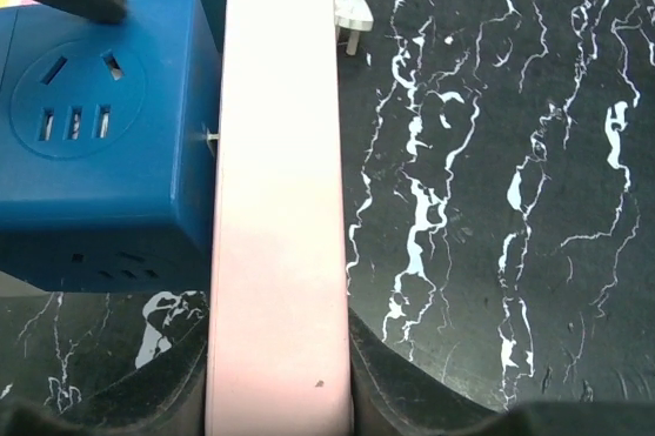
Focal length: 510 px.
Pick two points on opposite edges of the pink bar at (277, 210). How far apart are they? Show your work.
Physical span ≈ 2.6 cm
Endpoints: (215, 210), (341, 210)
Span in the image = 341 − 215 = 126 px
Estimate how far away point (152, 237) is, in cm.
10.9
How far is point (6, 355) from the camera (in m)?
0.286
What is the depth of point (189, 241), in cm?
11.1
